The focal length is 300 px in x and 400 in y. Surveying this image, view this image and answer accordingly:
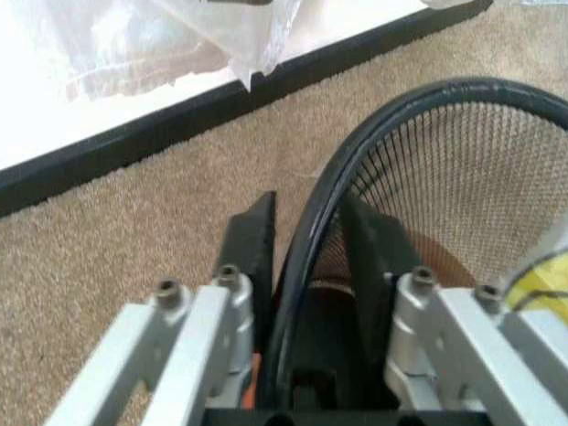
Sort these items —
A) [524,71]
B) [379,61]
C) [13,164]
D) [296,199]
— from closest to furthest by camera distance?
[13,164] → [296,199] → [379,61] → [524,71]

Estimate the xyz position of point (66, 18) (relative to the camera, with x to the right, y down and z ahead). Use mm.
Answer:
(-89, -59, 120)

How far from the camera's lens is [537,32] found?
0.591m

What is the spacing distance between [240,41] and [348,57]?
0.319 meters

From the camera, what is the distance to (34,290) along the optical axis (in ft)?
0.943

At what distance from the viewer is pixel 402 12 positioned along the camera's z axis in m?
0.428

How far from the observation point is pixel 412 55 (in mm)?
498

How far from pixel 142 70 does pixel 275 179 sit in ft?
0.806

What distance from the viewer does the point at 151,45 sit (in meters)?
0.140

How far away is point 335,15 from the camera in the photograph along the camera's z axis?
13.96 inches

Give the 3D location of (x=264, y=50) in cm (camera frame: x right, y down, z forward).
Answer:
(-1.1, -6.6, 16.1)

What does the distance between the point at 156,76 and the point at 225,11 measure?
45mm

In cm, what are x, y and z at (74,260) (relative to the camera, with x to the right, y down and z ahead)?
(-21.6, 3.7, 30.2)

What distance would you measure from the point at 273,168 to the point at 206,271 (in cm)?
13.0

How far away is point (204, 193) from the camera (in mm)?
355

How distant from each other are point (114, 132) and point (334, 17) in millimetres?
265

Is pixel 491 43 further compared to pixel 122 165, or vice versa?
pixel 491 43

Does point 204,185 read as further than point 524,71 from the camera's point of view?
No

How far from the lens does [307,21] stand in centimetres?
33.5

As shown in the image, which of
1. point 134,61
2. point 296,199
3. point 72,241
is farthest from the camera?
point 296,199

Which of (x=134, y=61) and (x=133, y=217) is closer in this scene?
(x=134, y=61)

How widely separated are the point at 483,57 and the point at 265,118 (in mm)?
429

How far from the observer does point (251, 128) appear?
0.391 m
